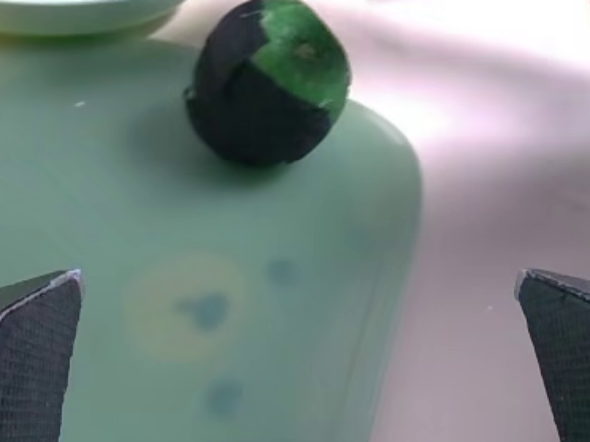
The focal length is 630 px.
How far is the point at column 203, row 94 from where the picture was taken?
A: 14 cm
B: 38 cm
C: 23 cm
C: 23 cm
Let me check the distance from the fruit at column 267, row 78 to the point at column 341, row 404.
A: 38 cm
B: 11 cm
C: 25 cm
D: 17 cm
B: 11 cm
Depth to the point at column 68, row 118, please.
A: 77 cm
B: 15 cm
C: 25 cm
D: 44 cm
C: 25 cm
Judging by depth only, is the point at column 397, row 438 nearer to the viewer than the point at column 268, row 81?
A: No
B: Yes
B: Yes
Is the point at column 276, row 143 more than 60 cm from where the picture was taken?
A: No
B: Yes
A: No
which one is more distant the point at column 341, row 404 or the fruit at column 267, row 78
A: the fruit at column 267, row 78
B: the point at column 341, row 404
A: the fruit at column 267, row 78
How far is the point at column 203, row 94 away from the point at column 268, row 81?
A: 3 cm
B: 5 cm
A: 3 cm
